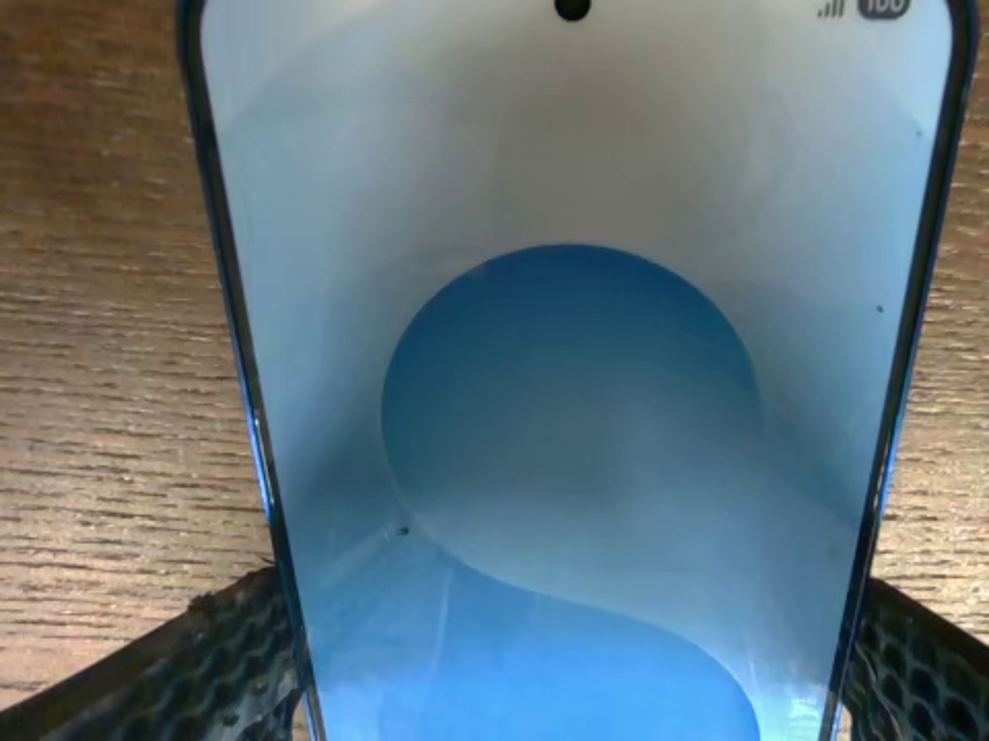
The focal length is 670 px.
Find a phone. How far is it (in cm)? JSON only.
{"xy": [575, 206], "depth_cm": 6.8}
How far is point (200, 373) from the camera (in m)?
0.085
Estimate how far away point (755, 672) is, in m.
0.091
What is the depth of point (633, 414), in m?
0.076
